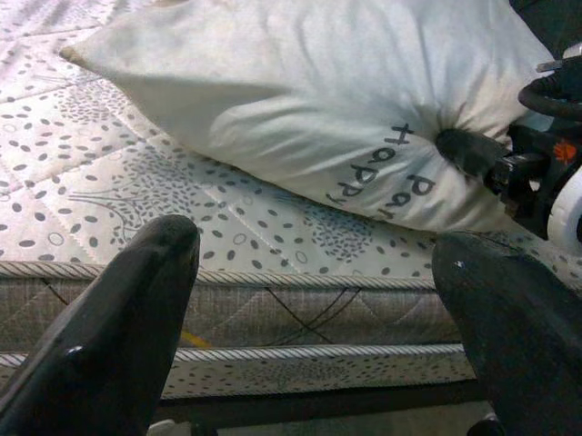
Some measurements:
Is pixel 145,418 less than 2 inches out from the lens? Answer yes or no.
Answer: no
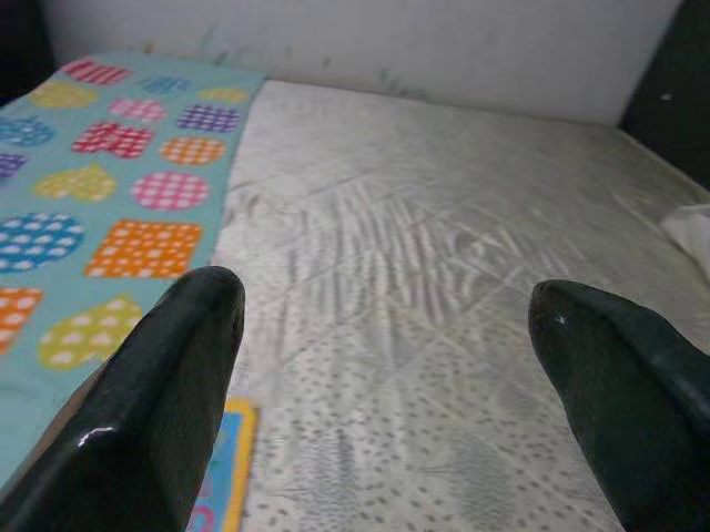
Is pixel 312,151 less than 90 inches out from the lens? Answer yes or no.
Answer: yes
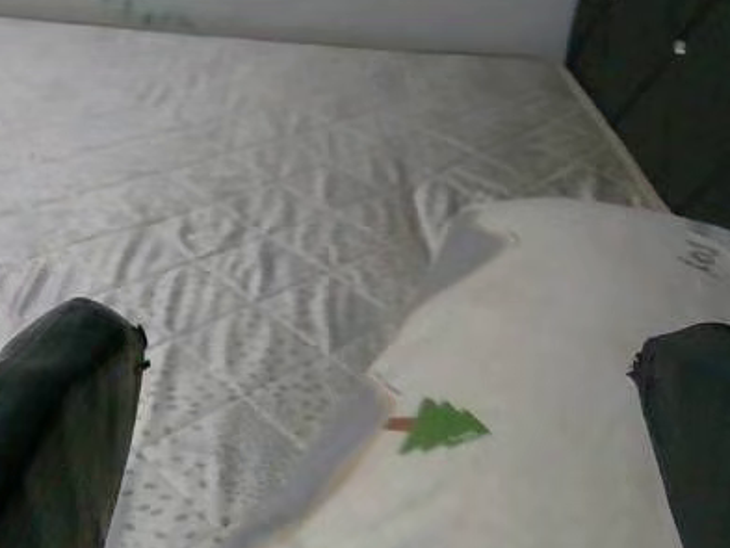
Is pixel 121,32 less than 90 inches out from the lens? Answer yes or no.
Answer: yes
